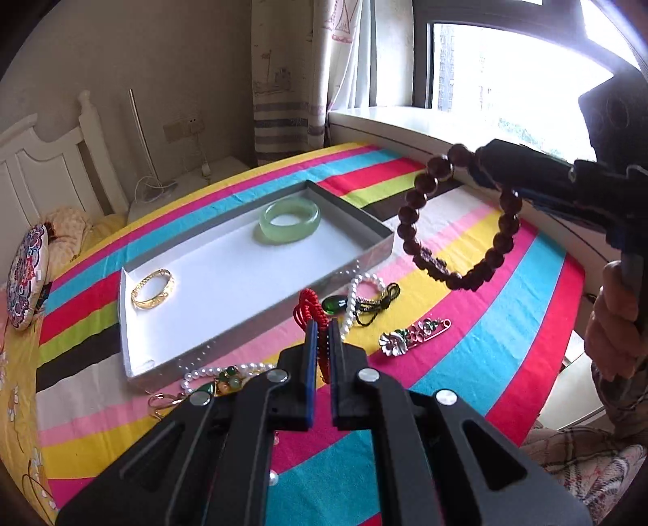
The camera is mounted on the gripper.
### whether the spot at (149,209) is farther from the viewer than the spot at (361,419)
Yes.

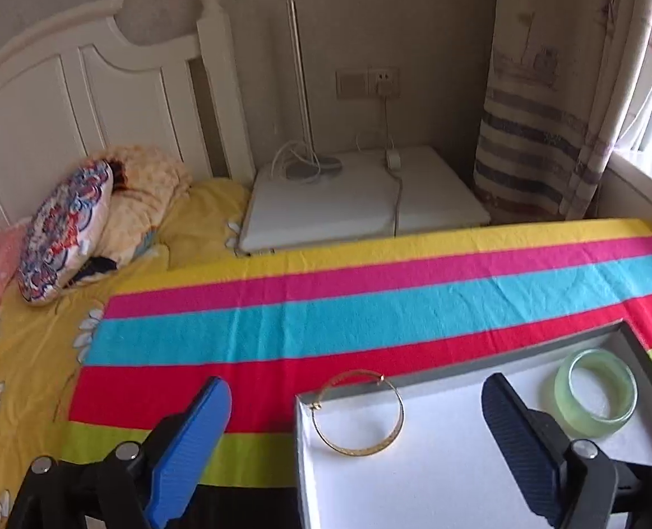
### whether the spot at (60,312) is farther from the viewer than the spot at (365,17)
No.

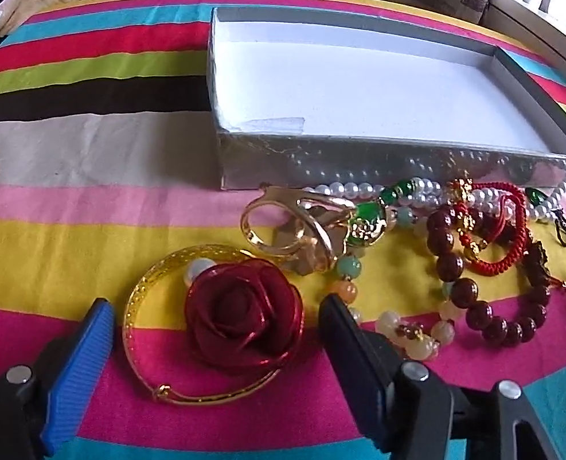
### whether the spot at (204,174) is farther from the viewer than the spot at (119,447)
Yes.

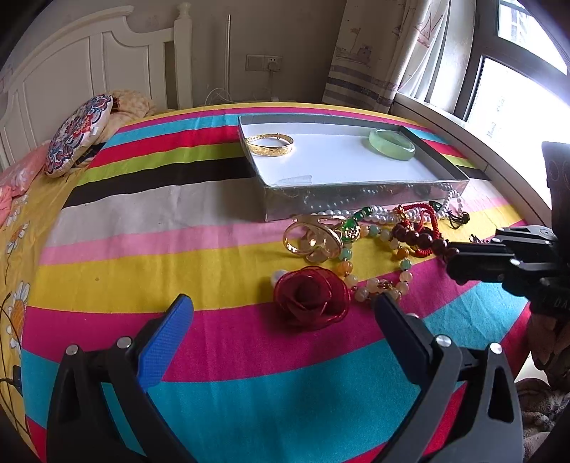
### whether the spot at (124,120) is farther from the viewer than the spot at (152,194)
Yes.

